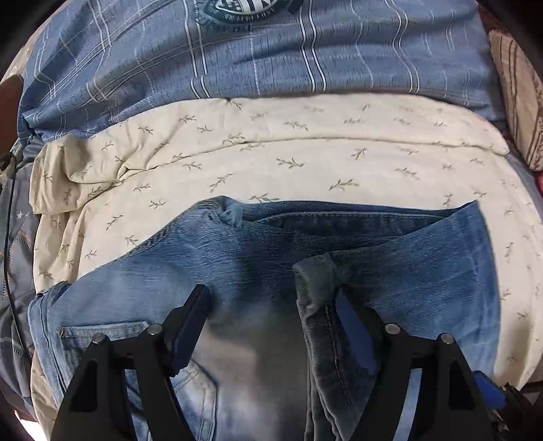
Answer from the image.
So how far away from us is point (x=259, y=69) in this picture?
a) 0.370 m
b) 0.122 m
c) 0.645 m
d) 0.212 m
d
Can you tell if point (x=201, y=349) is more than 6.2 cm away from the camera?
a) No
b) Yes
b
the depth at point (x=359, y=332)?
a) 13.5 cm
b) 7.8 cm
b
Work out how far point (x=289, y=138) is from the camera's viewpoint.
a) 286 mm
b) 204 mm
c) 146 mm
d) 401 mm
b
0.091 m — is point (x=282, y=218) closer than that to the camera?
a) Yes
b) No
b
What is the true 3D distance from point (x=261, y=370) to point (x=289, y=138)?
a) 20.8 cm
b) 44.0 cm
a
